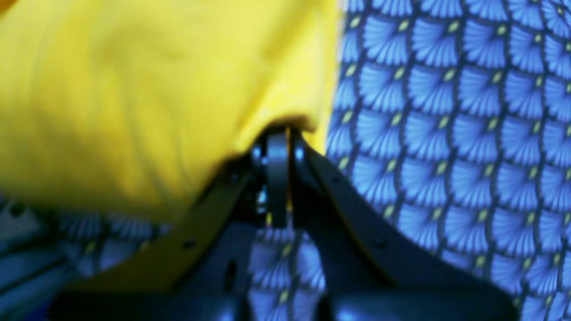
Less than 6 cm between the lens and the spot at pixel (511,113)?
no
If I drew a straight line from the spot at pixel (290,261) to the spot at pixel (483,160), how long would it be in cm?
12.4 cm
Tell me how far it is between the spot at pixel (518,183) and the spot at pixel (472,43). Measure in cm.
8.4 cm
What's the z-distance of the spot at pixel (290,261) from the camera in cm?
13.8 cm
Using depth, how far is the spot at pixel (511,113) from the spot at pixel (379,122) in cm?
7.6 cm
